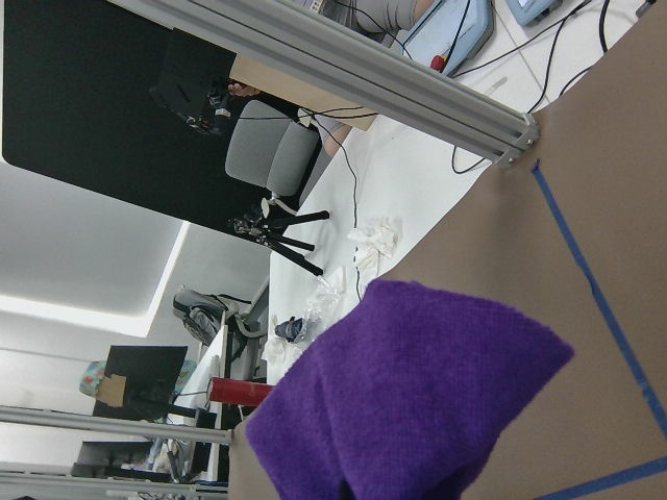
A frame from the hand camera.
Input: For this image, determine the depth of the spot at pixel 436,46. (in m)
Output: 1.050 metres.
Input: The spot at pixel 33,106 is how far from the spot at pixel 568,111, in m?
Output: 2.954 metres.
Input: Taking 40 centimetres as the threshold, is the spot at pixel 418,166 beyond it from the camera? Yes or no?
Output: Yes.
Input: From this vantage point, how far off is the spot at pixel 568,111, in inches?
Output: 22.3 inches.
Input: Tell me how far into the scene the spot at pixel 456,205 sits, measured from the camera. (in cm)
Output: 71.8 centimetres.
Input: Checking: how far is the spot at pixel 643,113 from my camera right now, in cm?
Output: 47.9 centimetres.
